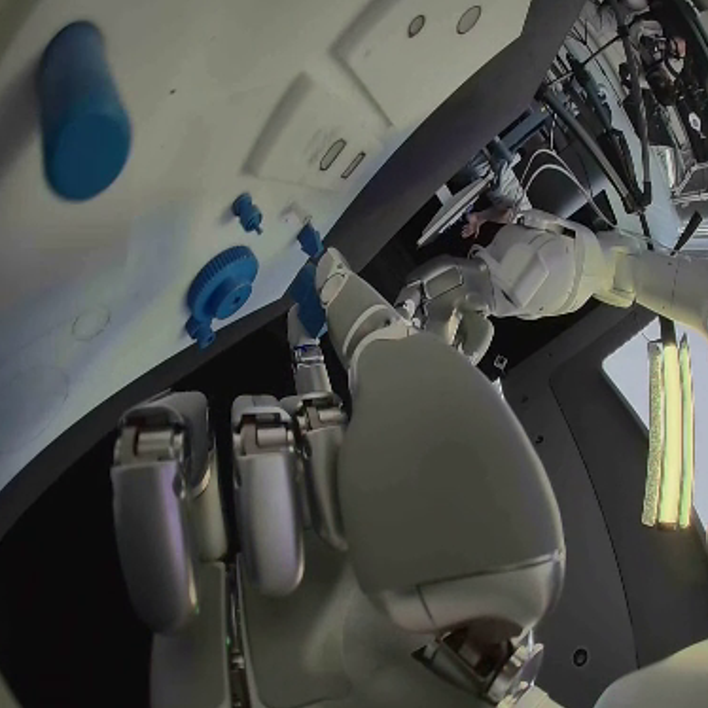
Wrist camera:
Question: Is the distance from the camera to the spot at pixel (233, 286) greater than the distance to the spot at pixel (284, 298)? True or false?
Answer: False

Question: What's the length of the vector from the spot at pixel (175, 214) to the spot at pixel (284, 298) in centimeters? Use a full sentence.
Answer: As the crow flies, the spot at pixel (175, 214) to the spot at pixel (284, 298) is 29.5 centimeters.

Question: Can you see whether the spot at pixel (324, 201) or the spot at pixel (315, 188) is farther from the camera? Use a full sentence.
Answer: Ranking the spot at pixel (324, 201) and the spot at pixel (315, 188) by depth, the farther comes out as the spot at pixel (324, 201).

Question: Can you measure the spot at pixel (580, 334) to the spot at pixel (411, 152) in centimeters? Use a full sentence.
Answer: The direct distance between the spot at pixel (580, 334) and the spot at pixel (411, 152) works out to 304.2 centimeters.

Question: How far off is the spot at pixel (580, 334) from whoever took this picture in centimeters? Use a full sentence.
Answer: Relative to the camera, the spot at pixel (580, 334) sits at a depth of 213.3 centimeters.

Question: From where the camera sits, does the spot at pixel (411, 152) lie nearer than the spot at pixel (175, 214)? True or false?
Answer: False

